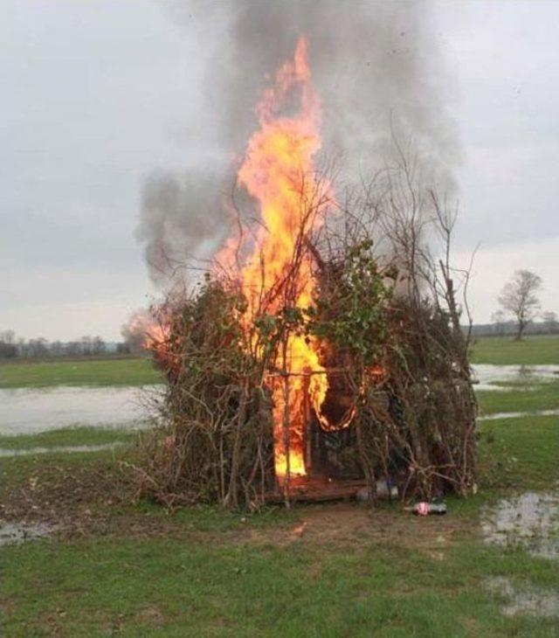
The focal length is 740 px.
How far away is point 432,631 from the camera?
484 cm

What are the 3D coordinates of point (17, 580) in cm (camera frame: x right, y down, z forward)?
(-224, 224, 629)

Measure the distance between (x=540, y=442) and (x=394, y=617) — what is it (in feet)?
28.5

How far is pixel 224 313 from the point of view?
9.04m

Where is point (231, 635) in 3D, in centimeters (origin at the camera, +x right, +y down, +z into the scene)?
(-32, 210, 489)

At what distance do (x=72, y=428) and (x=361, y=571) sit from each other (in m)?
13.5

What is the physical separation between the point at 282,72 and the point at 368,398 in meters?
4.80

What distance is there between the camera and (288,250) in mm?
9625

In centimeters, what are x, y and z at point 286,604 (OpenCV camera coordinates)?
(5, 211, 546)

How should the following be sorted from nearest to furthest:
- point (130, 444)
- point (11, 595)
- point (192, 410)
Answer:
point (11, 595) → point (192, 410) → point (130, 444)

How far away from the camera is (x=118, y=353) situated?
67.2 metres

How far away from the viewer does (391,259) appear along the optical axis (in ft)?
31.6

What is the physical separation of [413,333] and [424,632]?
189 inches

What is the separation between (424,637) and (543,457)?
764cm

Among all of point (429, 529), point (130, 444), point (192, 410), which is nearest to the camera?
point (429, 529)

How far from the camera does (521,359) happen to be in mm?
44625

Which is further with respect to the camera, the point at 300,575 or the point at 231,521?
the point at 231,521

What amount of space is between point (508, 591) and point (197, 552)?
2845mm

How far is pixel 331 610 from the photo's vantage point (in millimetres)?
5309

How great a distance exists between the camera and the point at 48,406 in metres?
26.6

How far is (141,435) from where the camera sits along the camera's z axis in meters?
10.6

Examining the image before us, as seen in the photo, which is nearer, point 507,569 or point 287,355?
point 507,569
